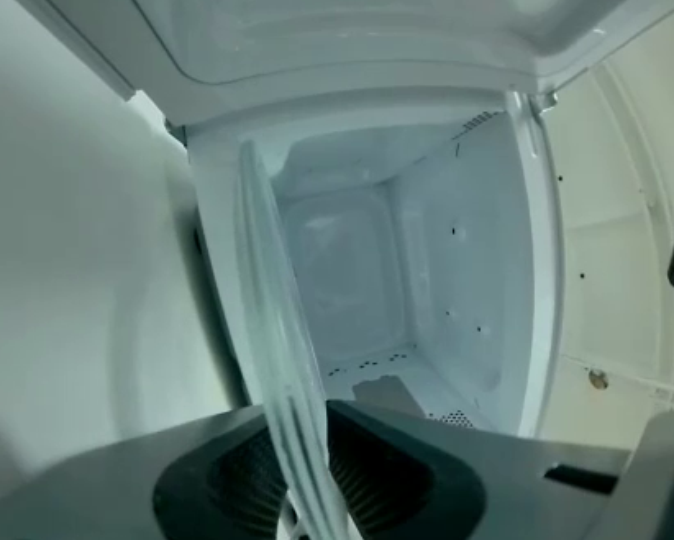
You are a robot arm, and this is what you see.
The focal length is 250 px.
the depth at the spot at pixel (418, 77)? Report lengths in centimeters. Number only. 10.3
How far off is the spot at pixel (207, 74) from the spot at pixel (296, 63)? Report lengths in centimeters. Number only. 3.4
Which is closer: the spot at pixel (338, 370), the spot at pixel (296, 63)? spot at pixel (296, 63)
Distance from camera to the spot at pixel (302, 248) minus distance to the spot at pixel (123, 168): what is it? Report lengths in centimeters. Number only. 26.9
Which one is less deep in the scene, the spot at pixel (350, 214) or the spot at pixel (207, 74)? spot at pixel (207, 74)
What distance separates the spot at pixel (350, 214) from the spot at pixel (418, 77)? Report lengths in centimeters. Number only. 26.0
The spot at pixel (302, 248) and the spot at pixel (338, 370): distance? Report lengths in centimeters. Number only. 19.8
